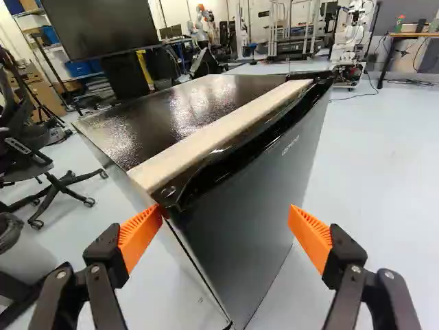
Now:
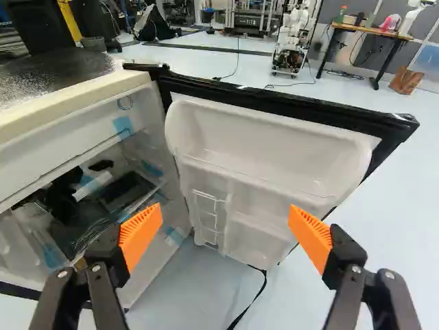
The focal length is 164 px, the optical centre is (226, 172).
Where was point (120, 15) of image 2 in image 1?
[178, 60]
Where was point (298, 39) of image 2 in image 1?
[354, 53]
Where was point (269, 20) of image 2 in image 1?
[313, 42]
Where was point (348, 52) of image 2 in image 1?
[410, 59]
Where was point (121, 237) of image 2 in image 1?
on the gripper
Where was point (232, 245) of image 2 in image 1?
hidden
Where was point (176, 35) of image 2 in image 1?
[224, 70]
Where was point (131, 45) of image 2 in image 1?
[188, 83]
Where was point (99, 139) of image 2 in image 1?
hidden
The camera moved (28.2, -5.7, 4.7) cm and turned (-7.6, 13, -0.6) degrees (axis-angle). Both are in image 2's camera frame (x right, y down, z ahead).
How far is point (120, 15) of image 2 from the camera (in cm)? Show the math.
Match in image 1: (178, 60)
Lens distortion: too large to triangulate
Depth by eye ≈ 456.6 cm
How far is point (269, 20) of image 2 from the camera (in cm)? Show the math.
Match in image 1: (313, 42)
Lens distortion: small
Corrected for the turn = (313, 42) rotated by (7.6, -13, 0.6) degrees = (278, 18)
Disparity in x = 278 - 269 = 9 px, too small to triangulate
Depth by eye ≈ 472.0 cm
